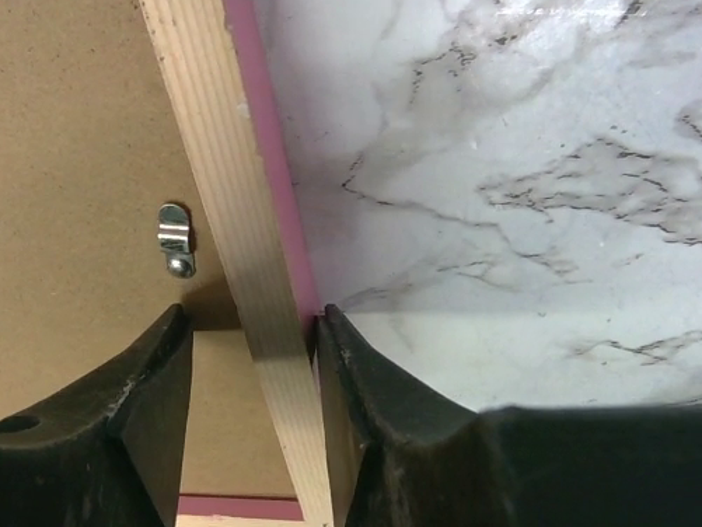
Q1. lateral delta fingertips to the small metal clip at [175, 236]
In mm, please. No need to be exact. Answer in JSON. Use signs: + is right.
A1. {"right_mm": -23}

Q2. How far is the pink bar at [234, 3] from the end effector fingertips (mm)? No need to be exact. Answer in JSON.
A2. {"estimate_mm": 79}

Q3. How far ahead, along the approach direction, is the small metal clip at [175, 236] from the gripper fingers (mm)? No need to be exact. Answer in JSON.
A3. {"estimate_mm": 16}

